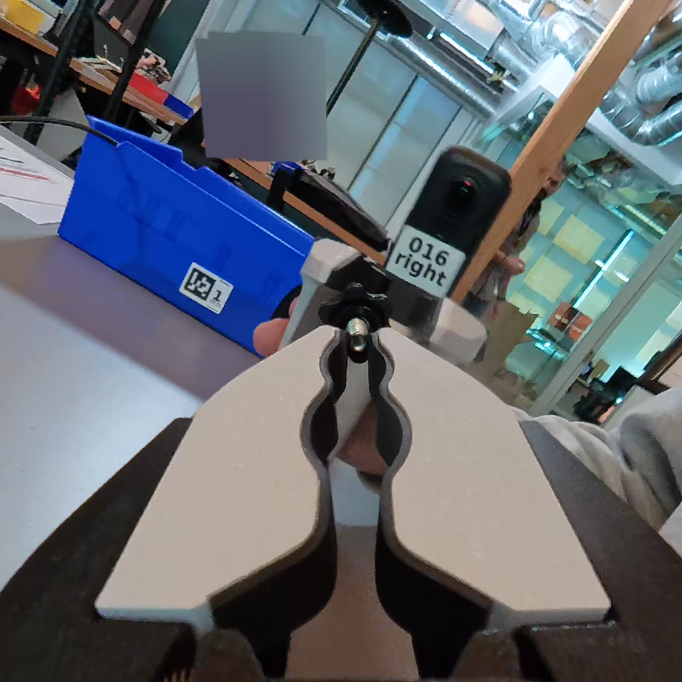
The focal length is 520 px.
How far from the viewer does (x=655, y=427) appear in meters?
0.379

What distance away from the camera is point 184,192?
440 mm

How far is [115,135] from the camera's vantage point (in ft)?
1.558

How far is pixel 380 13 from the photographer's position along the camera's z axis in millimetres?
3157

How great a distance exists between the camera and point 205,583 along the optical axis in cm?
6.6

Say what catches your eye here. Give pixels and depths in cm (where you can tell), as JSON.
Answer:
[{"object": "blue bin", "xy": [175, 231], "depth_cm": 45.2}, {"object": "metal screw", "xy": [356, 327]}]

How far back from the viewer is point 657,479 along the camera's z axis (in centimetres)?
37.4

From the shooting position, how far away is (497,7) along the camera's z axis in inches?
172.83

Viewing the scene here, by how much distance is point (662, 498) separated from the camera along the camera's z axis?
368 millimetres
